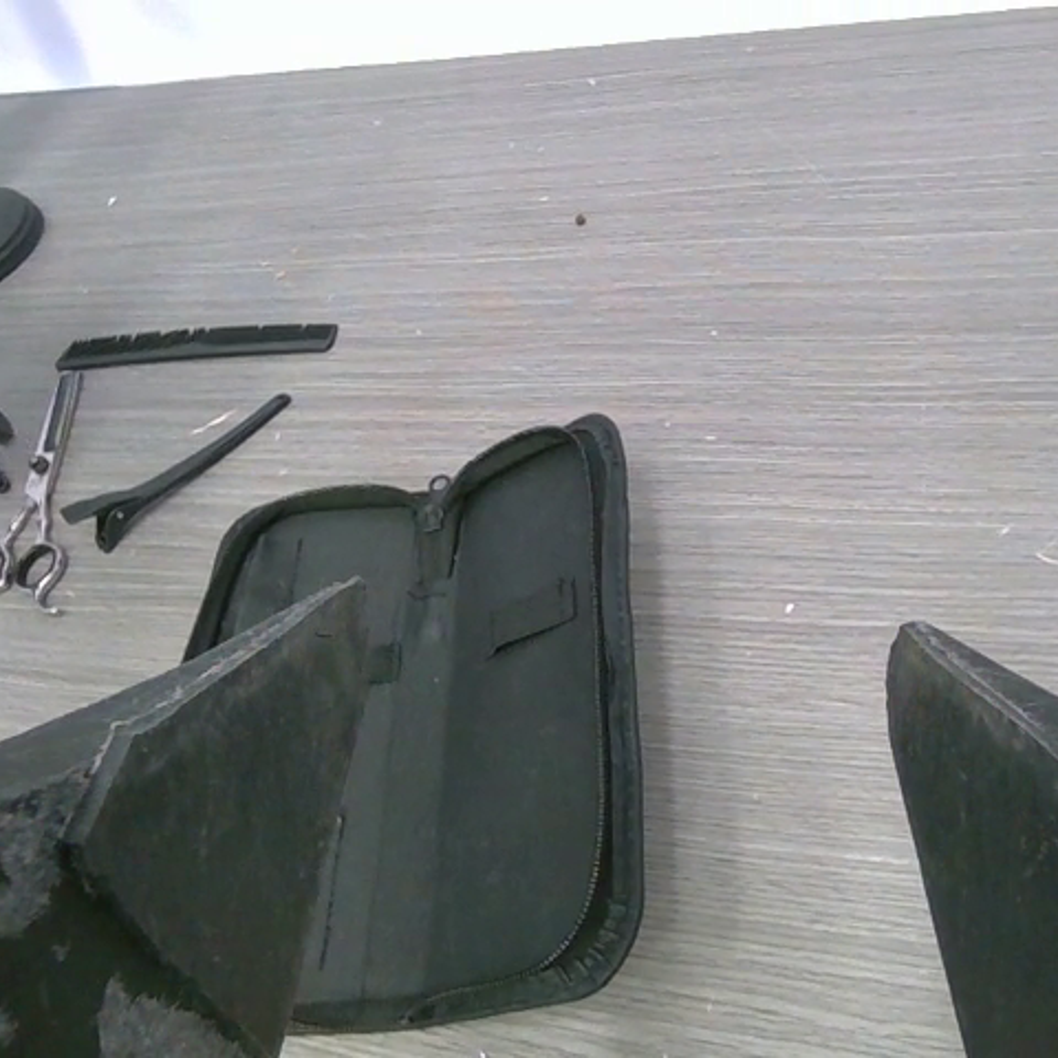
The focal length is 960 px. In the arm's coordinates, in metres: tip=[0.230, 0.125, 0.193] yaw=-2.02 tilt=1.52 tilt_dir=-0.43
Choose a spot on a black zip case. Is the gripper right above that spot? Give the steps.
Black zip case: pixel (479, 898)
Spot straight below the gripper: (750, 932)
Gap right in the image ≈ -0.084 m
Gap up in the image ≈ 0.011 m
Image right, in the arm's axes = (cos(yaw), sin(yaw)) = (cos(-2.02), sin(-2.02)) = (-0.434, -0.901)
Image up, in the arm's axes = (-sin(yaw), cos(yaw)) = (0.901, -0.434)
Move = gap right × image right + gap up × image up = -0.084 × (-0.434, -0.901) + 0.011 × (0.901, -0.434) = (0.046, 0.071) m
Target = tip + move = (0.230, 0.125) + (0.046, 0.071) = (0.276, 0.196) m
Distance to move = √(0.046² + 0.071²) = 0.085 m
Lined up (within 0.02 m)? 0.085 ≥ 0.02, so no
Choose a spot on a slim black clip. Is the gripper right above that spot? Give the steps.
Slim black clip: pixel (115, 508)
Spot straight below the gripper: (750, 932)
Gap right in the image ≈ -0.280 m
Gap up in the image ≈ 0.195 m
Image right, in the arm's axes = (cos(yaw), sin(yaw)) = (cos(-2.02), sin(-2.02)) = (-0.434, -0.901)
Image up, in the arm's axes = (-sin(yaw), cos(yaw)) = (0.901, -0.434)
Move = gap right × image right + gap up × image up = -0.280 × (-0.434, -0.901) + 0.195 × (0.901, -0.434) = (0.297, 0.168) m
Target = tip + move = (0.230, 0.125) + (0.297, 0.168) = (0.527, 0.293) m
Distance to move = √(0.297² + 0.168²) = 0.341 m
Lined up (within 0.02 m)? 0.341 ≥ 0.02, so no
